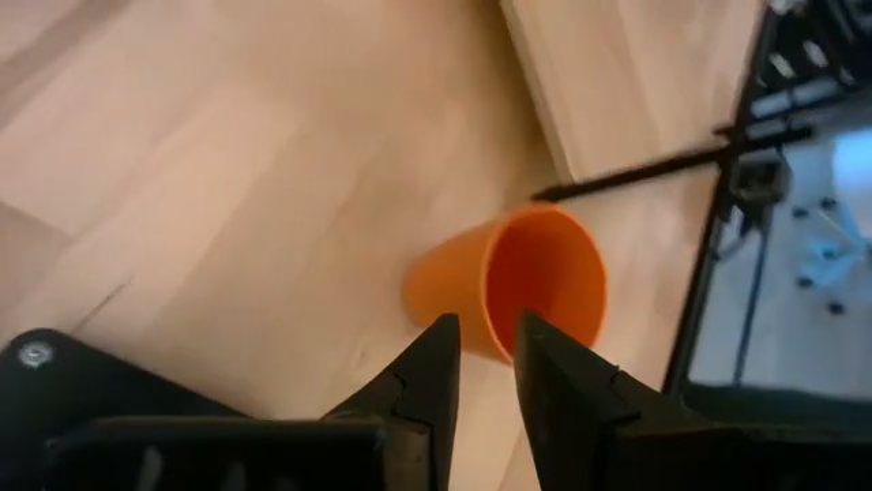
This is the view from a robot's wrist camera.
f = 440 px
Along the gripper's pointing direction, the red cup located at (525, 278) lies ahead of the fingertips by twelve centimetres.
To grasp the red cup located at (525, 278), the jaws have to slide right.
